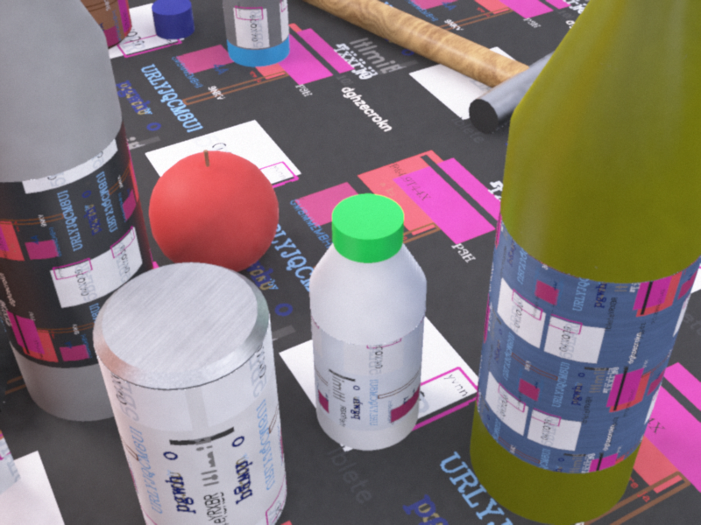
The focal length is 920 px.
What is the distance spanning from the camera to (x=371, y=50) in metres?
0.737

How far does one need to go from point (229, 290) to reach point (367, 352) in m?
0.076

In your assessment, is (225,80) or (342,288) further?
(225,80)

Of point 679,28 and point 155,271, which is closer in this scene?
point 679,28

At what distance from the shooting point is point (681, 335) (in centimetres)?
50.0

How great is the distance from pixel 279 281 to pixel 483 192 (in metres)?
0.152

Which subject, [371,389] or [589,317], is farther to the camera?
[371,389]

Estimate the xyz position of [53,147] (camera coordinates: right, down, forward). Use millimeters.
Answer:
(-116, -45, 356)

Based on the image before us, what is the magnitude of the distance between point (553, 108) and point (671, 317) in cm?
9.5

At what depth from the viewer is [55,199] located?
14.59 inches

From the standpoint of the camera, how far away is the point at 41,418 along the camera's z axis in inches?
18.21

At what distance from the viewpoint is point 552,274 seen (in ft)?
1.054

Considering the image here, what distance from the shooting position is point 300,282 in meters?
0.535

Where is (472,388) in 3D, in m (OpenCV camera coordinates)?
(0.063, 0.065, 0.474)

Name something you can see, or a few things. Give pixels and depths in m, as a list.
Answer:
- cylinder (173, 18): 0.741 m
- can (194, 395): 0.327 m

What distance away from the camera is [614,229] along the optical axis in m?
0.299

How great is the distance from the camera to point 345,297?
38.6 centimetres

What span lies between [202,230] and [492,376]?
7.47 inches
